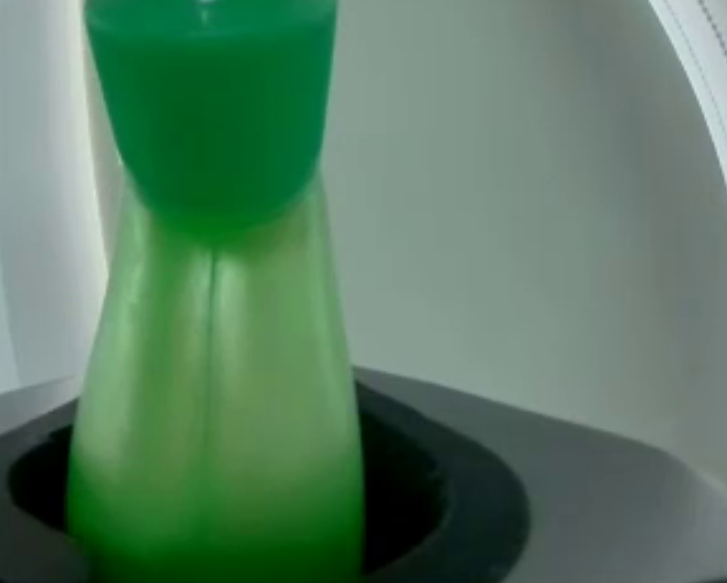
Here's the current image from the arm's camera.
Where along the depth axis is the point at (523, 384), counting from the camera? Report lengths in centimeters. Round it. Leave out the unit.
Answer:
36
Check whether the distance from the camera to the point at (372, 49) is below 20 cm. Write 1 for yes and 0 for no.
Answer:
0
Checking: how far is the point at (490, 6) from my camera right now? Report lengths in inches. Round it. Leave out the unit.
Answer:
11
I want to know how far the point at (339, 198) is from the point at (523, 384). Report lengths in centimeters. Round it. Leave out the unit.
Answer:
24
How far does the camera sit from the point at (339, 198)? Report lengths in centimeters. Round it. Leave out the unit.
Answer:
38
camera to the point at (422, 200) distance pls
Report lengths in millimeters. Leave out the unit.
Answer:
355
